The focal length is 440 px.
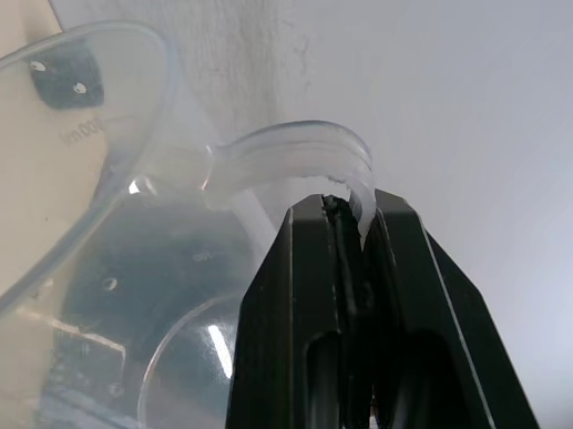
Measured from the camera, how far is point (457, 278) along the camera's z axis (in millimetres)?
65

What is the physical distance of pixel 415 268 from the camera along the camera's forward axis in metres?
0.063

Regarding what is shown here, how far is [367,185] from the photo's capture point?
74 millimetres

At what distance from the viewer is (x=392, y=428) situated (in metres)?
0.066

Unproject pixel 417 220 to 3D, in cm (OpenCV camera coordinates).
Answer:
(2.2, 0.1, 7.2)

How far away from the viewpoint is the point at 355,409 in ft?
0.217

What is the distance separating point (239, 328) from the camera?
0.210 feet

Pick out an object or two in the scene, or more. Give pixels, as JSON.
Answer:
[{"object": "cup", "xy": [91, 246]}]

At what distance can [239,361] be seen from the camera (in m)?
0.061

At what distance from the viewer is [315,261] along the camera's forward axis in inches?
2.59
